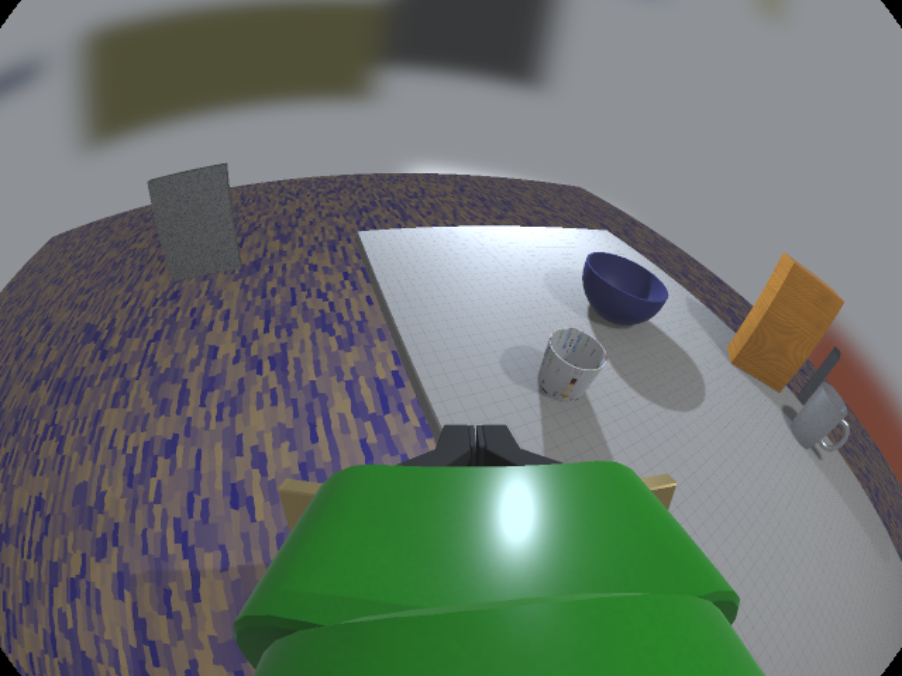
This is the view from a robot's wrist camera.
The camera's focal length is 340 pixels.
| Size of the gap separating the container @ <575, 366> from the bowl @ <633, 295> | 113 mm |
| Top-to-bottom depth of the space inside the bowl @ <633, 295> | 65 mm |
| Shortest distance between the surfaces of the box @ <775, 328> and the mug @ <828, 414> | 63 mm |
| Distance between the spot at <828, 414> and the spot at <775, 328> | 171 mm |
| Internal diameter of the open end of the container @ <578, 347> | 62 mm |
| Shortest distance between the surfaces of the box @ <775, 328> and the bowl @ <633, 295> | 182 mm |
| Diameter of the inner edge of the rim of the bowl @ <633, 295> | 134 mm |
